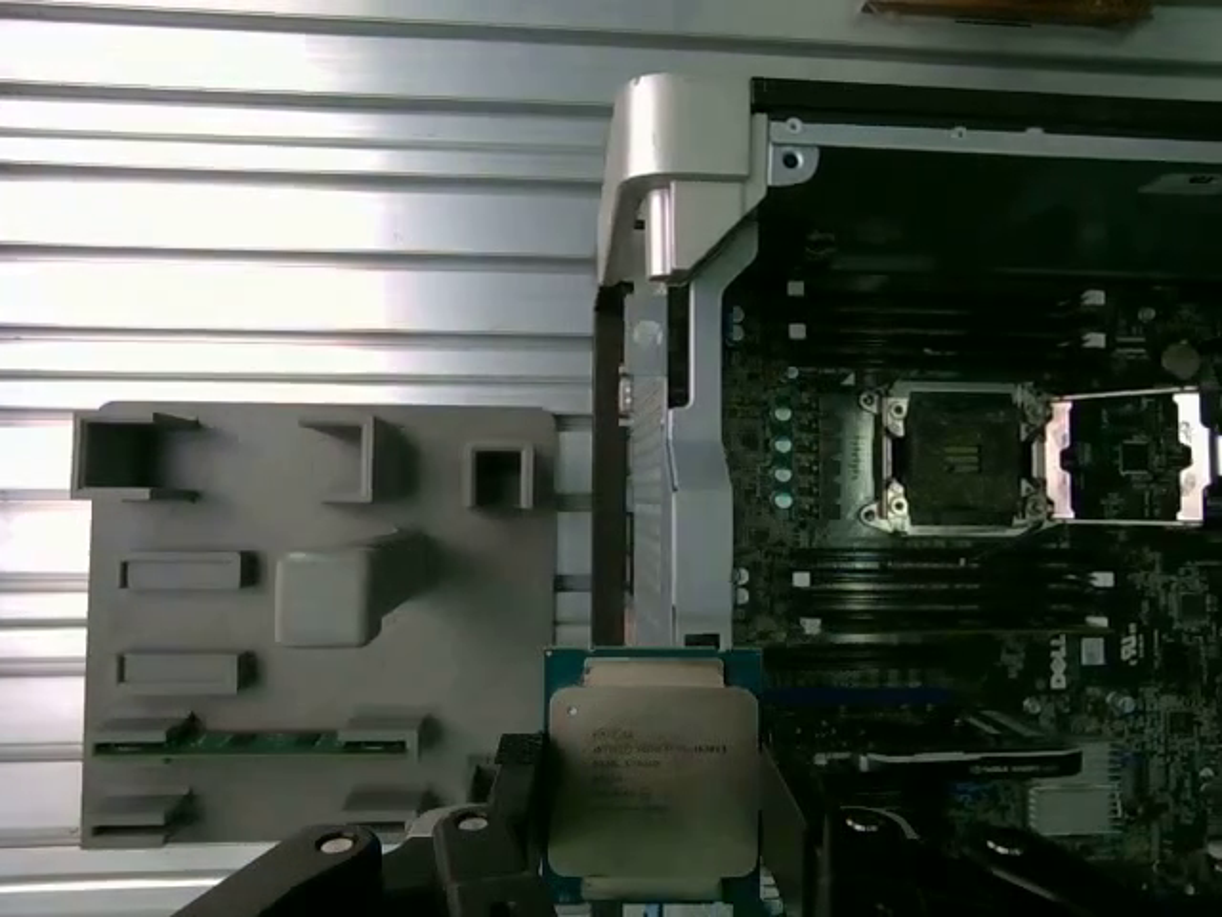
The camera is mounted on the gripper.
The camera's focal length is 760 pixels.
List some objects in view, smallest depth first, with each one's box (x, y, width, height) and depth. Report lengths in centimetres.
- green ram module: [94, 732, 315, 25]; 33.9 cm
- computer chassis with motherboard: [594, 75, 628, 821]; 36.8 cm

